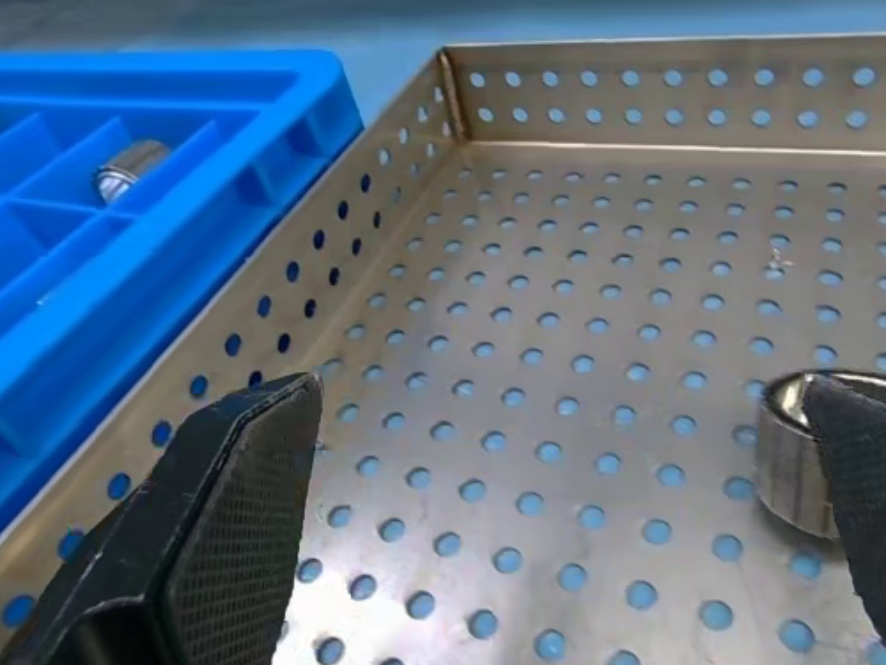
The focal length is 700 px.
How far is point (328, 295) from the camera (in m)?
0.21
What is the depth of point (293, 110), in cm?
20.4
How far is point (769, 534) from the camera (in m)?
0.14
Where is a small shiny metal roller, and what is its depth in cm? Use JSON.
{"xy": [140, 158], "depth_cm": 25.0}
